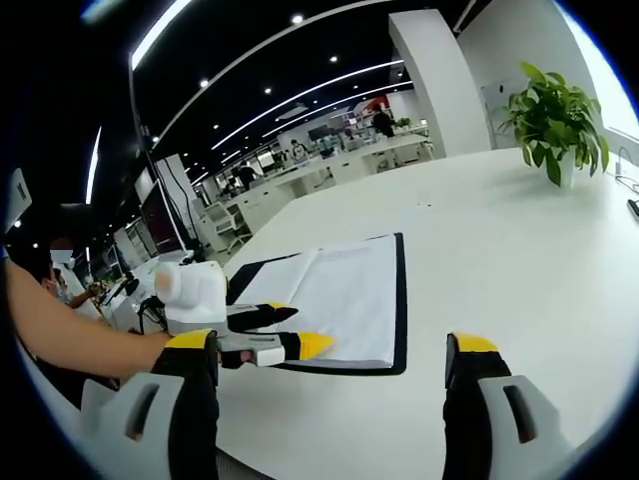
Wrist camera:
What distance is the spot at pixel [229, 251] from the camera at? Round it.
~3.1 m
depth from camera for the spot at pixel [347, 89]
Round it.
~5.1 m
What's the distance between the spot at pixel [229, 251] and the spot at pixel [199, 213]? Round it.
~0.9 m
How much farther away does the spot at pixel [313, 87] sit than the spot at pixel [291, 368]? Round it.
~3.8 m
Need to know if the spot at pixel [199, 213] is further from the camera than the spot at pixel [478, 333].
Yes
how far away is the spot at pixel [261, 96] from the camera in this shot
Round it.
~3.7 m
